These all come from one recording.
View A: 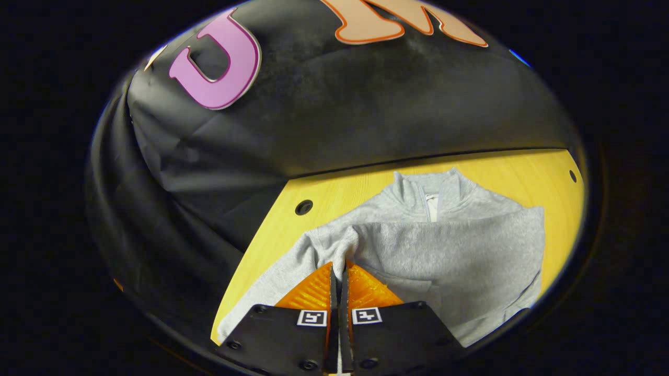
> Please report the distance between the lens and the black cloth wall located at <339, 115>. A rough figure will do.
I'd say 31 cm.
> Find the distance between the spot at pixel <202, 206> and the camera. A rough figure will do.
Its depth is about 56 cm.
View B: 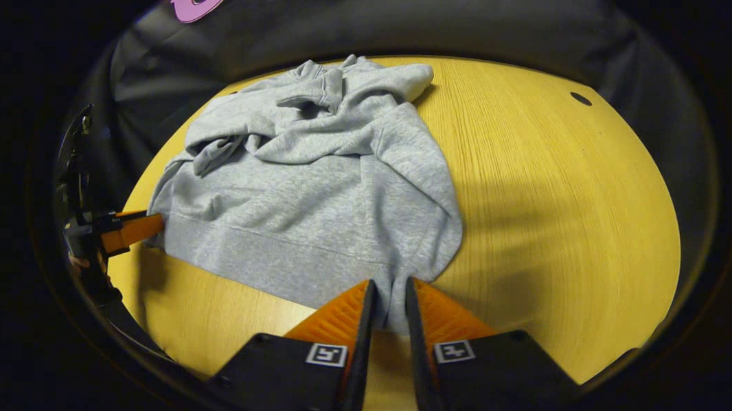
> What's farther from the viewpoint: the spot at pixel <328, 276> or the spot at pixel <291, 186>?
That would be the spot at pixel <291, 186>.
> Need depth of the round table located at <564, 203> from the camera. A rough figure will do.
Roughly 15 cm from the viewpoint.
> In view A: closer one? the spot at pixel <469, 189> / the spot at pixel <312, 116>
The spot at pixel <469, 189> is in front.
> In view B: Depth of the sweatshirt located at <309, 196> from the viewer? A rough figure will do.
The camera is 19 cm from the sweatshirt located at <309, 196>.
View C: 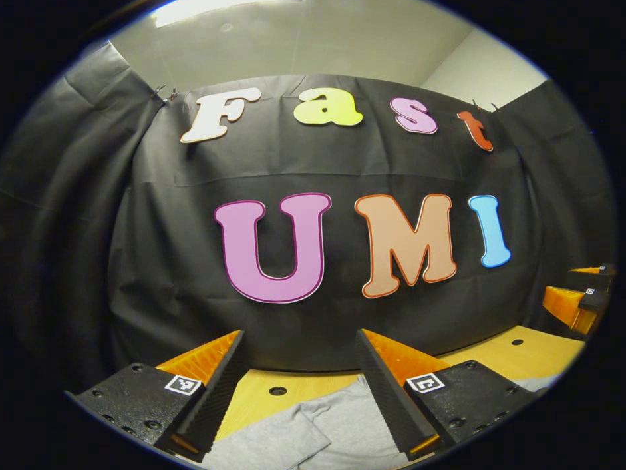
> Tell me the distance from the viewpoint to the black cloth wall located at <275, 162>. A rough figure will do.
Roughly 58 cm.
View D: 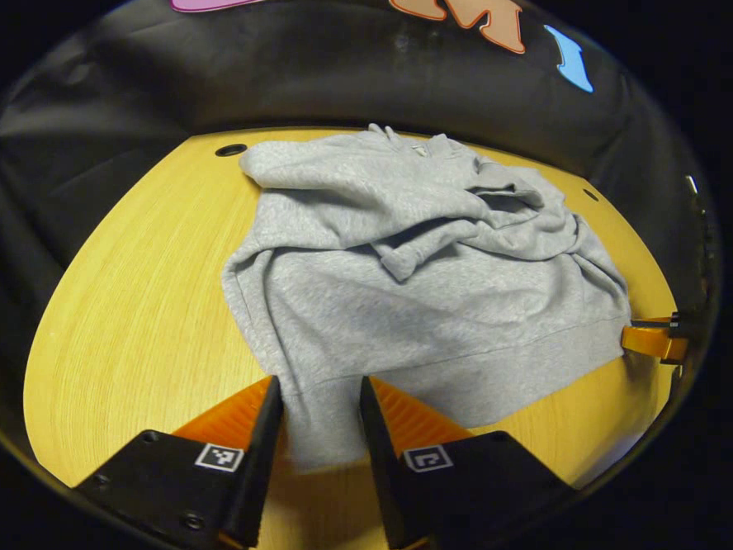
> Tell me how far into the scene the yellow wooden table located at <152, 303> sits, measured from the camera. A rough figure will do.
Maybe 15 cm.
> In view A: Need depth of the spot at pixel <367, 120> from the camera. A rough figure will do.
The depth is 31 cm.
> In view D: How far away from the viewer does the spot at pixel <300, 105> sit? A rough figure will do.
Around 37 cm.
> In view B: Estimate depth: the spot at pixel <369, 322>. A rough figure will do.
Somewhere near 10 cm.
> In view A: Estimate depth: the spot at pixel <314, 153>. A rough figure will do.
About 40 cm from the camera.
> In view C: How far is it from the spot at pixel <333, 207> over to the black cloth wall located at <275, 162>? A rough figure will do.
Approximately 23 cm.
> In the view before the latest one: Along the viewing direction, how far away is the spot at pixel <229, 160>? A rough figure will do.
Estimated at 57 cm.
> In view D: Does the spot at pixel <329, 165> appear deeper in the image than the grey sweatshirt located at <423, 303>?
yes
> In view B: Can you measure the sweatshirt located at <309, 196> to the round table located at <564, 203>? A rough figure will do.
Roughly 24 cm in a straight line.
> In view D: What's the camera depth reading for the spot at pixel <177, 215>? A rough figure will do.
About 23 cm from the camera.
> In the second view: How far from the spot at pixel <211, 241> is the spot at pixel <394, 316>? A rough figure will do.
I'd say 19 cm.
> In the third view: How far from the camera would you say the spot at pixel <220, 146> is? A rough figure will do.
58 cm, roughly.
